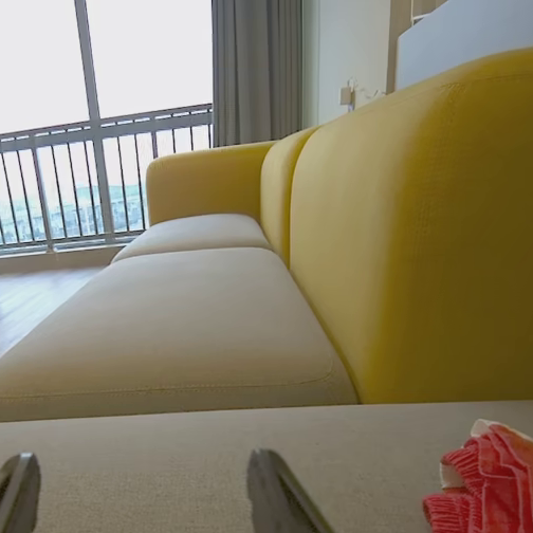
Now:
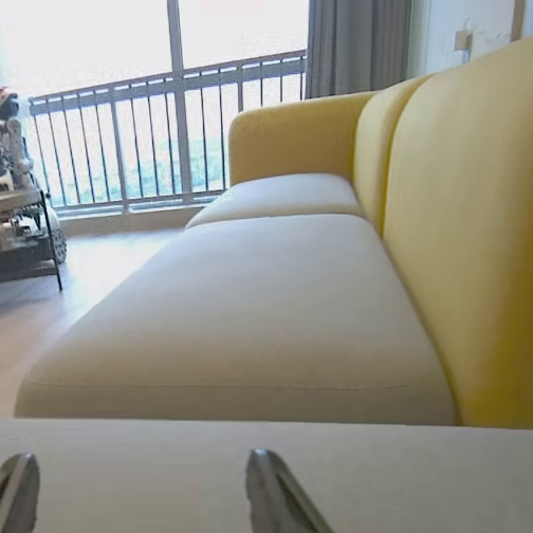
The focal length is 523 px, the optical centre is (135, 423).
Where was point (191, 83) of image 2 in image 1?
[108, 131]
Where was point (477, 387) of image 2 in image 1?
[371, 376]
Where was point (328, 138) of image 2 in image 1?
[236, 182]
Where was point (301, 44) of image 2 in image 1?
[208, 99]
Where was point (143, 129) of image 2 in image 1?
[64, 174]
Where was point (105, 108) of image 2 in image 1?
[26, 153]
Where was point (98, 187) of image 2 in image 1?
[23, 229]
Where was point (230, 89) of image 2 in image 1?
[144, 137]
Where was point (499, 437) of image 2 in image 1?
[389, 406]
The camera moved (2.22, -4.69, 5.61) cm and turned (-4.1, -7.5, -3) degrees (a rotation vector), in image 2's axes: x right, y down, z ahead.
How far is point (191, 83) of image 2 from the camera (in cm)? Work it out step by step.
Match in image 1: (108, 131)
Lens distortion: small
Corrected for the turn = (108, 131) rotated by (4.1, 7.5, 3) degrees = (194, 79)
Disparity in y = 79 - 83 = -4 px, too small to triangulate
Depth by eye ≈ 354.9 cm
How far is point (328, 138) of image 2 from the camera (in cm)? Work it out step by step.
Match in image 1: (236, 182)
Lens distortion: small
Corrected for the turn = (236, 182) rotated by (4.1, 7.5, 3) degrees = (329, 133)
Disparity in y = 133 - 138 = -5 px, too small to triangulate
Depth by eye ≈ 244.9 cm
